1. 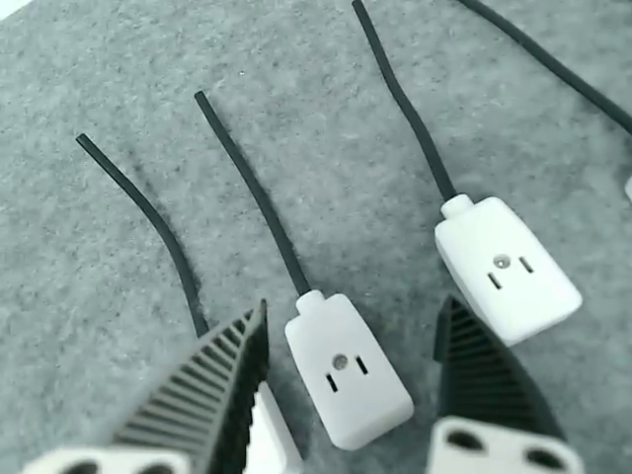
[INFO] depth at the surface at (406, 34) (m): 0.236
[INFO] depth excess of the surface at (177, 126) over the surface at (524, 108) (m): 0.050
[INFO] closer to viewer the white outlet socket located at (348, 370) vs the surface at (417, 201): white outlet socket located at (348, 370)
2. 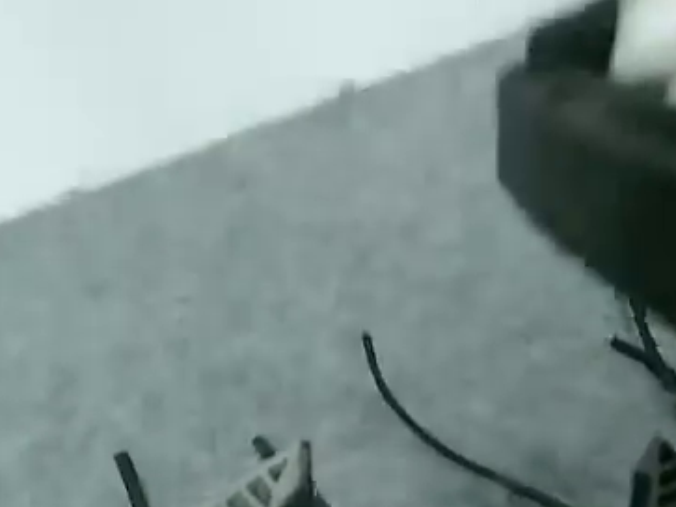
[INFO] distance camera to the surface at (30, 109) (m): 0.459
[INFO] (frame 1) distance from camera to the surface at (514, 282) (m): 0.155
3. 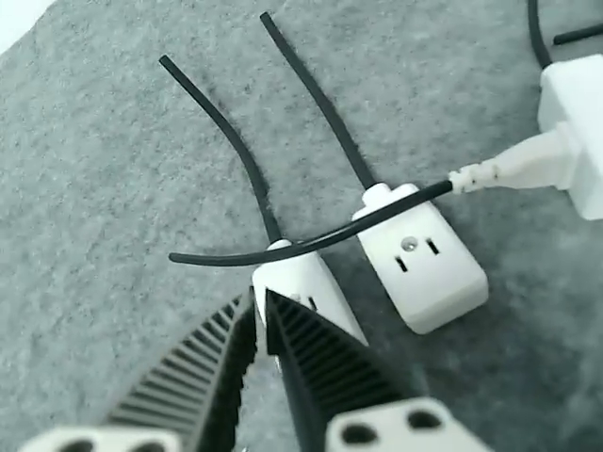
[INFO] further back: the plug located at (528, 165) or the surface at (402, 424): plug located at (528, 165)
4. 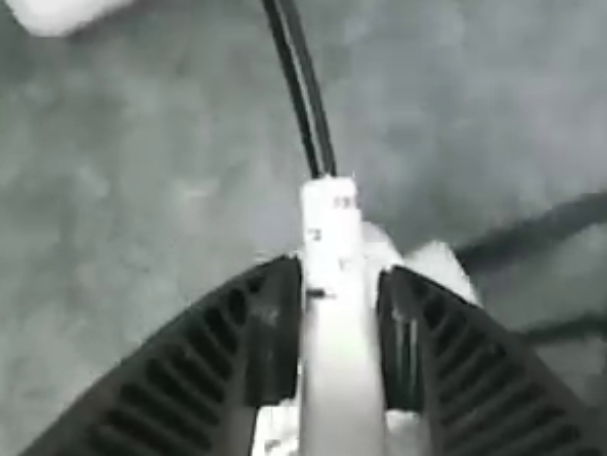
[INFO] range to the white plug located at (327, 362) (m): 0.123
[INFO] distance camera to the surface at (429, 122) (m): 0.159
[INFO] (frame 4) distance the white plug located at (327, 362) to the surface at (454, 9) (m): 0.067
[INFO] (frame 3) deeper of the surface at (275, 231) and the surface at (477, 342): surface at (275, 231)
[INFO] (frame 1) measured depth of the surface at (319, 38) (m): 0.251
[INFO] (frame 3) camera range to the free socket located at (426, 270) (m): 0.144
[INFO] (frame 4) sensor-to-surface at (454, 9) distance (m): 0.155
